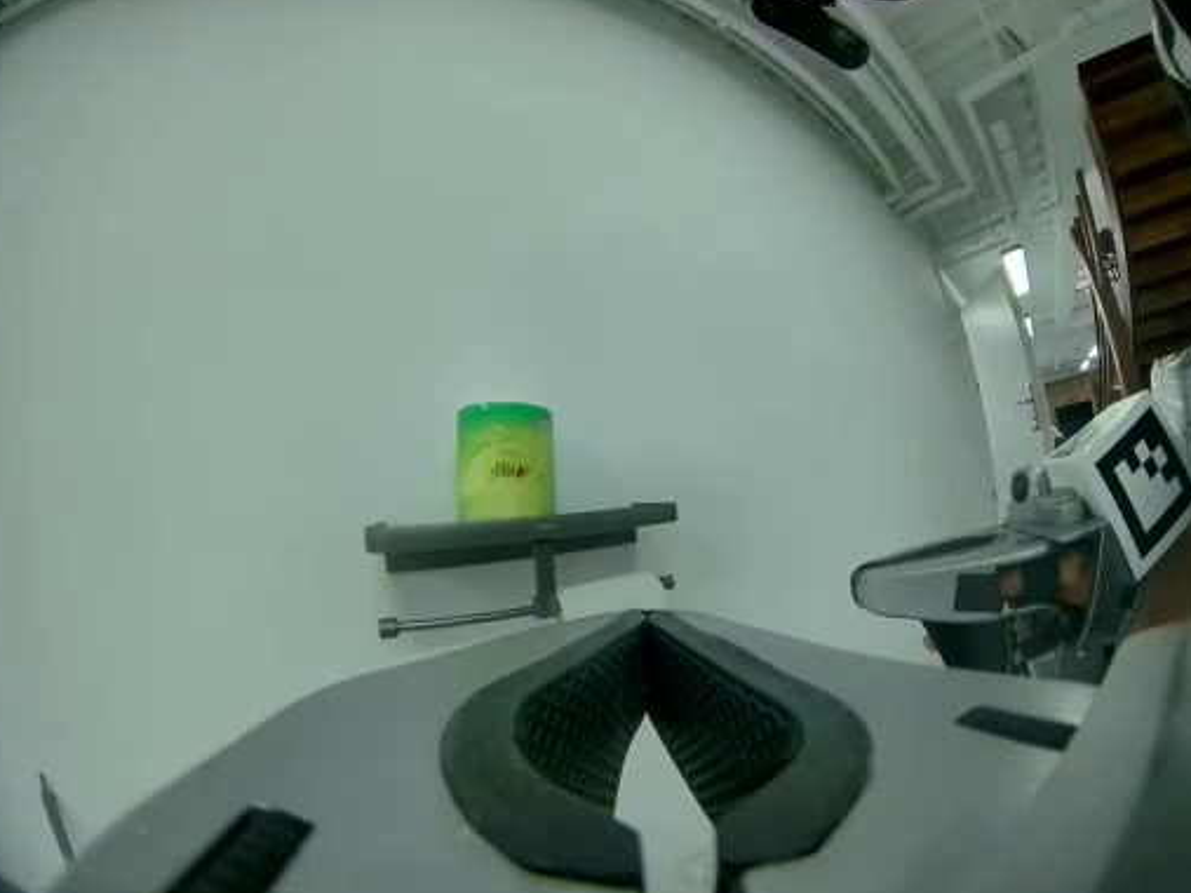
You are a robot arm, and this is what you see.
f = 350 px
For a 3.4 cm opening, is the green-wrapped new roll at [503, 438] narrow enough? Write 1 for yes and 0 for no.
0
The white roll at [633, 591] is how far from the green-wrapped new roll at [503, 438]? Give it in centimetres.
18.7 cm.
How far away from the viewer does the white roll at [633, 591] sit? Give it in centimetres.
32.6 cm.
